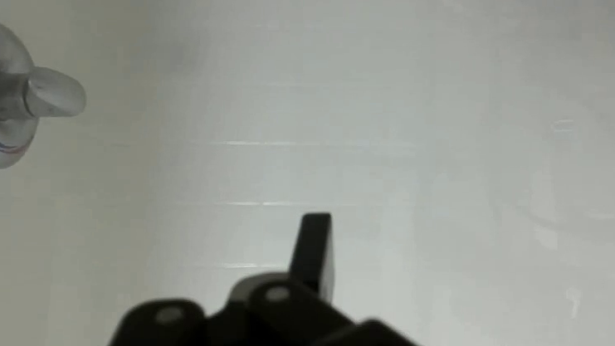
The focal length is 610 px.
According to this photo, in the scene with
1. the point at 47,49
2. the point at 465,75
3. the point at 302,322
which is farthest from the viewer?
the point at 465,75

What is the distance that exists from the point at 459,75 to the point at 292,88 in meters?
0.298

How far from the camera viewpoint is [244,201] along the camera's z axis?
112.5cm

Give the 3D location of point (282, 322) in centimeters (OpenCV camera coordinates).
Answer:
(-0.4, 2.6, 10.8)

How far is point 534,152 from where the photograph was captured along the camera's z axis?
102.7cm

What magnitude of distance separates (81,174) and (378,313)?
21.40 inches

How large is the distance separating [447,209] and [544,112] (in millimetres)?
240

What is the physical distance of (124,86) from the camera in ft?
3.674

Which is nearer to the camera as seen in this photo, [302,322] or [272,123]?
[302,322]

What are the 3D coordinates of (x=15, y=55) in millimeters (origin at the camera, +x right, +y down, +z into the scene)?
(-365, -149, 825)

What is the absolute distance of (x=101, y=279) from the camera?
1.098 m

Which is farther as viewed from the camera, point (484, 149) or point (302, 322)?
point (484, 149)

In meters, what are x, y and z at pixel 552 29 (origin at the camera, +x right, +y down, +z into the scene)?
(0.427, -0.252, 1.020)

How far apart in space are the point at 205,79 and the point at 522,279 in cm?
67.0

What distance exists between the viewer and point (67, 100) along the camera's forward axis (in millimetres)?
784

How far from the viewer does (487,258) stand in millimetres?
1041

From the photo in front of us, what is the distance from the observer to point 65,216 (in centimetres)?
98.3

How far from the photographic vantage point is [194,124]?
1.142 meters

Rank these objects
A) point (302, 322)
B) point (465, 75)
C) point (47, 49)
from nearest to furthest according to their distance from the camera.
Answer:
point (302, 322), point (47, 49), point (465, 75)

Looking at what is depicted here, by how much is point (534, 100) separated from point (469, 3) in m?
0.206

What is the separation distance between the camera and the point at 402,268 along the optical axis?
1068mm

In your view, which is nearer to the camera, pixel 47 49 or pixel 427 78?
pixel 47 49

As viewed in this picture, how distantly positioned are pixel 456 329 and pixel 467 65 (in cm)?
46.8
